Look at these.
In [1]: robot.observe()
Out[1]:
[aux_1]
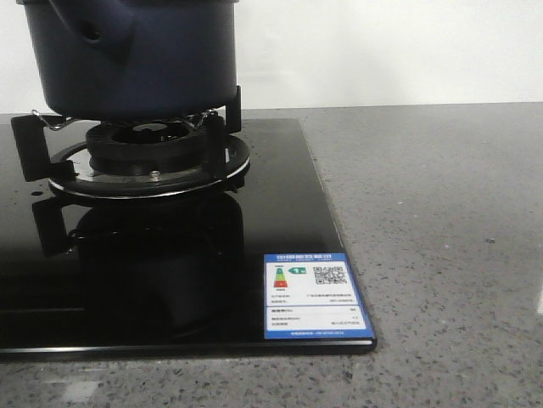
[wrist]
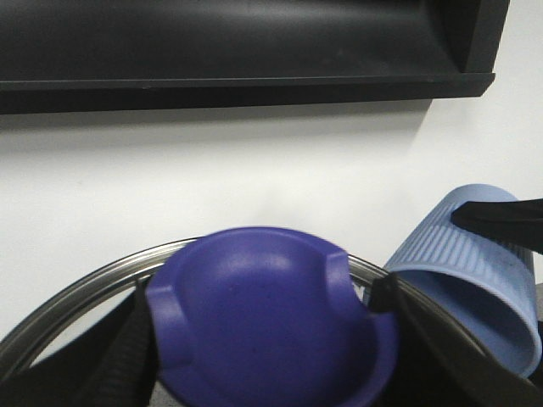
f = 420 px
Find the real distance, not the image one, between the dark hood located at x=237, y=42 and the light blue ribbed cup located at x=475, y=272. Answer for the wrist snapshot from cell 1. 23.2cm
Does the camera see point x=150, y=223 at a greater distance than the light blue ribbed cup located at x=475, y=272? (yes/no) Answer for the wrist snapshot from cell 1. yes
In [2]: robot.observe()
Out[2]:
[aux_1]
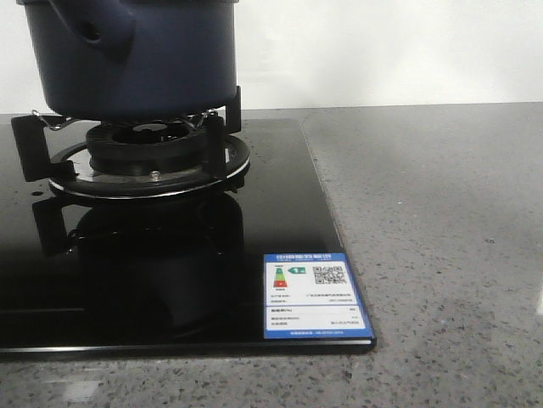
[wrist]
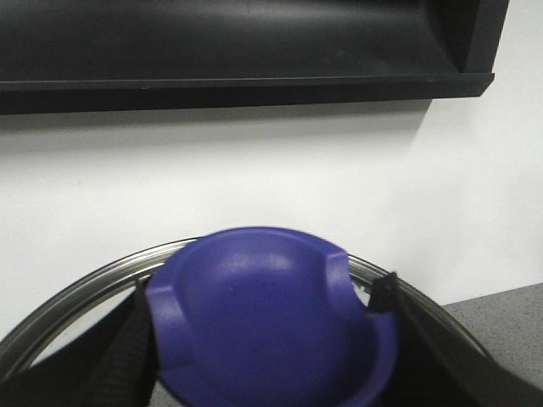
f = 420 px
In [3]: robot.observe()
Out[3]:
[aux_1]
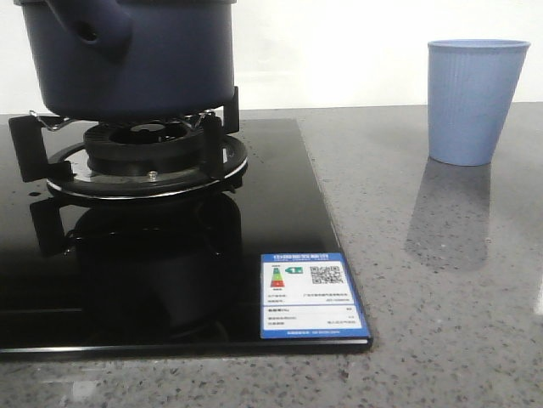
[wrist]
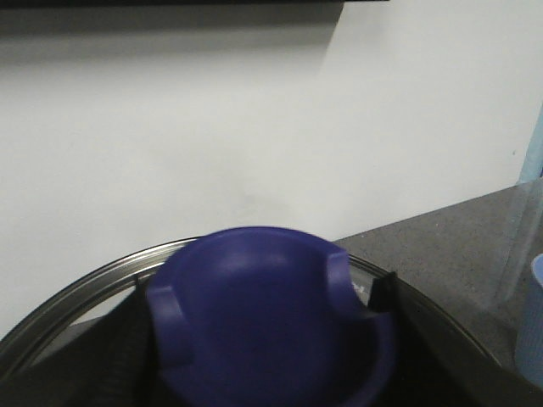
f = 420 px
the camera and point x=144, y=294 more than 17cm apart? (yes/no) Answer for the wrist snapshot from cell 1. no
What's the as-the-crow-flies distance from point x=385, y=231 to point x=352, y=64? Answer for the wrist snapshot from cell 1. 22.6cm
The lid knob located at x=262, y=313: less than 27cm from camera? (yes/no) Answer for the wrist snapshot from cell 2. yes
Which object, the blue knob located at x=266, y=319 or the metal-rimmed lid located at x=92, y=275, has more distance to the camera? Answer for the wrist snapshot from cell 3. the metal-rimmed lid
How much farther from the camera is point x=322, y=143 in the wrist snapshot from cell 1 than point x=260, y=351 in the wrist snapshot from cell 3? 33.7cm
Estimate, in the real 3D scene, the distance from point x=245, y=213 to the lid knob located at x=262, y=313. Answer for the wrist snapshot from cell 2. 31.9cm
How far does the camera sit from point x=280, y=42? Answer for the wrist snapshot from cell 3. 39.1cm
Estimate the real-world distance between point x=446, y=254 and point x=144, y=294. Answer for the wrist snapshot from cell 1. 17.7cm
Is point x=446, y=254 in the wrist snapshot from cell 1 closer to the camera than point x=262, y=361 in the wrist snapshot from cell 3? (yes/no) no
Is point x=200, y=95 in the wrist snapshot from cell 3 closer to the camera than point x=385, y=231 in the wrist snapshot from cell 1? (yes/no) yes
